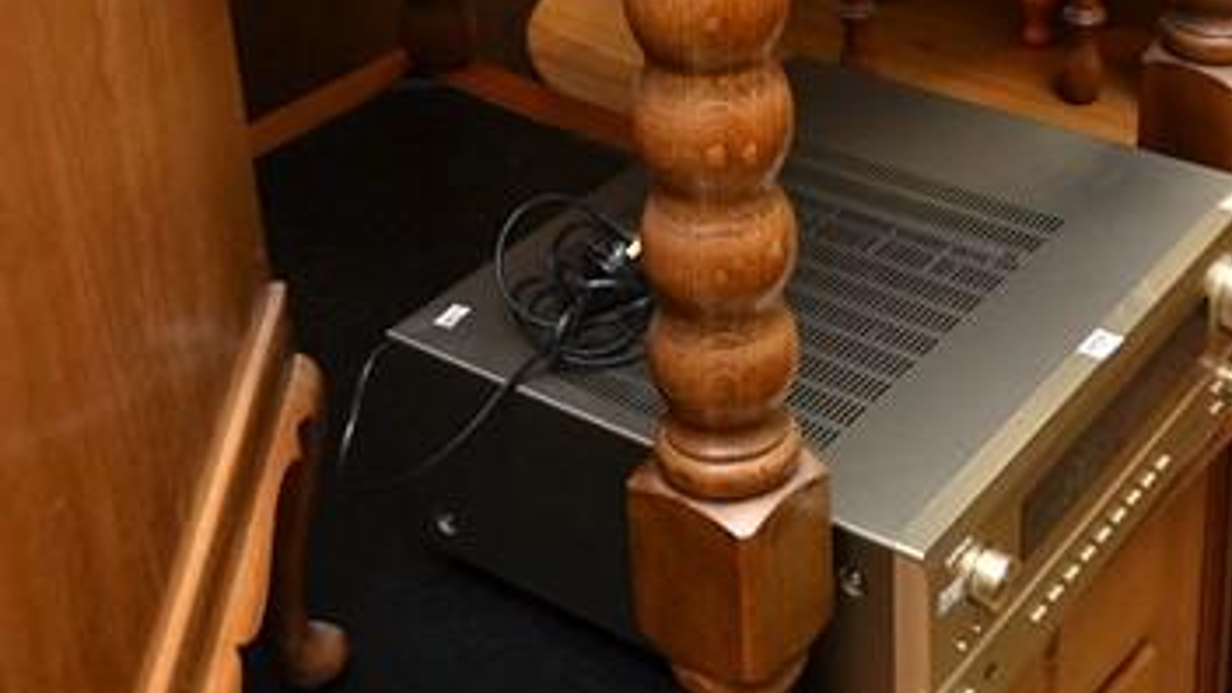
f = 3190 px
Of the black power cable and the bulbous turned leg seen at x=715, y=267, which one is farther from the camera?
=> black power cable
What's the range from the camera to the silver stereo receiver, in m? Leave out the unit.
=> 1.7
